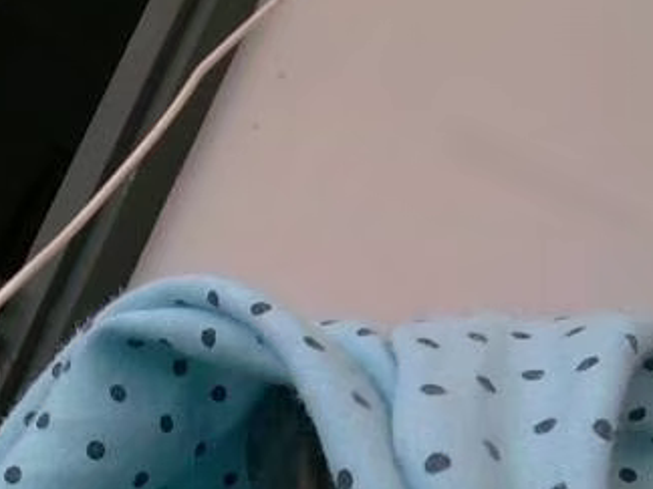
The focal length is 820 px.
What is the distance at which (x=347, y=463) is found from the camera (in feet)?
0.205

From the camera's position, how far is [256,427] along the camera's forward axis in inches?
3.17

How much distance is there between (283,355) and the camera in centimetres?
7.4

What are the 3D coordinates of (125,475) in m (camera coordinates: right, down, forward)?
(-0.021, 0.025, 0.086)

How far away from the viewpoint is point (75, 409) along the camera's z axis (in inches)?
3.38

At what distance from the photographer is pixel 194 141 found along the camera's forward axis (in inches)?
31.12

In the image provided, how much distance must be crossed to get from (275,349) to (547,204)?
1.653 ft

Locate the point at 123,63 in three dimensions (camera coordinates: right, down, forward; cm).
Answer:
(-21.0, -18.7, 88.1)

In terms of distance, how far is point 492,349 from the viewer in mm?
79

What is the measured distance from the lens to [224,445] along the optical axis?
8.7 centimetres

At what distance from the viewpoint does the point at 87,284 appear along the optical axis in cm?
73.3

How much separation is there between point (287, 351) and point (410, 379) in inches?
0.44

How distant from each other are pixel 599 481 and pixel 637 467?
3.2 cm

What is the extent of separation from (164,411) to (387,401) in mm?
28

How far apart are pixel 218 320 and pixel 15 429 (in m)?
0.032

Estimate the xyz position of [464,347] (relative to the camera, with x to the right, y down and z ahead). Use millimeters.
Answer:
(13, 10, 78)

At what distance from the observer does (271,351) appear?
0.249 feet

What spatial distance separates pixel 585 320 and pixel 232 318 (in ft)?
0.116
